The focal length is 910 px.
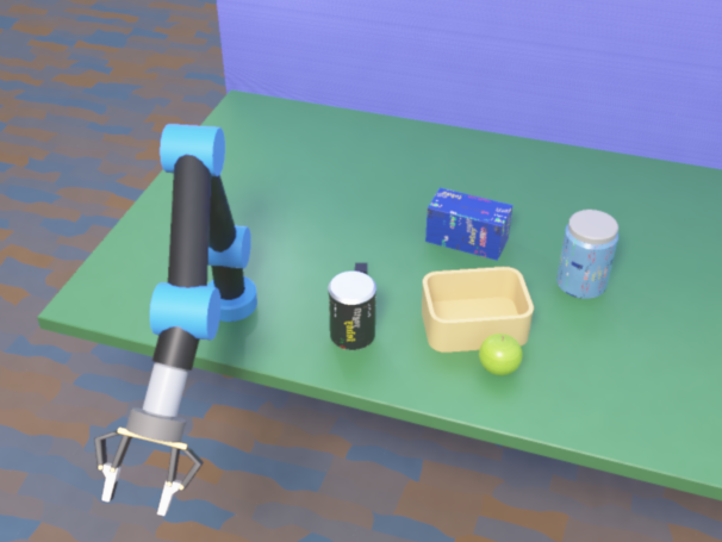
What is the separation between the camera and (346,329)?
142.0 centimetres

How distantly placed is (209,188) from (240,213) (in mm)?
523

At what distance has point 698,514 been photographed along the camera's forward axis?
2010 mm

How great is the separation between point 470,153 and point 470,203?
0.29 m

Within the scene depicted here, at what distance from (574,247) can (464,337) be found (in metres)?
0.24

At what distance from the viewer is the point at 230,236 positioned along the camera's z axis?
139.6 cm

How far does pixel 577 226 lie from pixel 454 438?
838 millimetres

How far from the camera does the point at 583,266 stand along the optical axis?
1.50m

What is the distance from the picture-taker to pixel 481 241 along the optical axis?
63.31 inches

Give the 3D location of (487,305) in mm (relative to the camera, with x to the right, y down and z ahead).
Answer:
(212, 58, 1530)

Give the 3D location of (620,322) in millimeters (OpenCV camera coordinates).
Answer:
(425, 84, 1504)

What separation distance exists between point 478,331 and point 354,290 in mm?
207

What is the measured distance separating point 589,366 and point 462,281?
0.798 feet

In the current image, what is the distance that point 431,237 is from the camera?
164.9 centimetres

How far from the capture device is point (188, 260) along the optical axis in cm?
114.2

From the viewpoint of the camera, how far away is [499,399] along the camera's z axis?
1.38 metres

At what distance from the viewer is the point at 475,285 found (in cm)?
152.2

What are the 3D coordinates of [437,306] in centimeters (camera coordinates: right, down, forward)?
(12.9, 6.0, 152.8)
